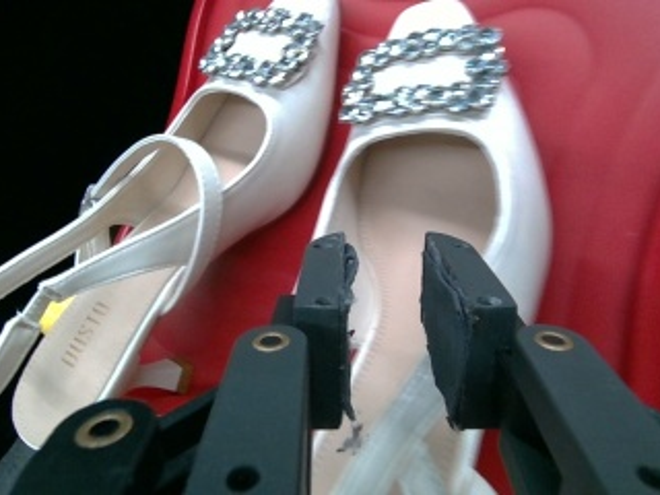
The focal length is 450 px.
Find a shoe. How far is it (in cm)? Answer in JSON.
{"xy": [157, 194], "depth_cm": 21.5}
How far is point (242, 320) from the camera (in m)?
0.230
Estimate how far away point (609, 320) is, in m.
0.147
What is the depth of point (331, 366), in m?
0.080
